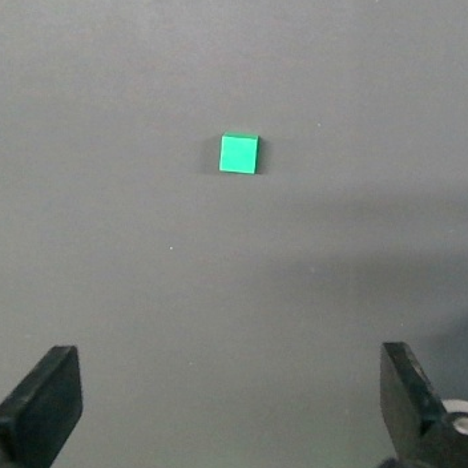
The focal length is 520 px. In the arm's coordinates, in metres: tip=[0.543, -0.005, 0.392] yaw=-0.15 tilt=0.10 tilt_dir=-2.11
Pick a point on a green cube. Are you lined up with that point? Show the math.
Green cube: at (238, 157)
Spot straight below the gripper: (269, 173)
Gap right in the picture ≈ -0.032 m
Gap up in the picture ≈ 0.019 m
Picture right, in the arm's axes = (cos(yaw), sin(yaw)) = (cos(-0.15), sin(-0.15)) = (0.989, -0.149)
Picture up, in the arm's axes = (-sin(yaw), cos(yaw)) = (0.149, 0.989)
Move = gap right × picture right + gap up × picture up = -0.032 × (0.989, -0.149) + 0.019 × (0.149, 0.989) = (-0.029, 0.024) m
Target = tip + move = (0.543, -0.005) + (-0.029, 0.024) = (0.514, 0.019) m
Length of the move = √((-0.029)² + 0.024²) = 0.038 m
Lined up (within 0.02 m)? 0.038 ≥ 0.02, so no
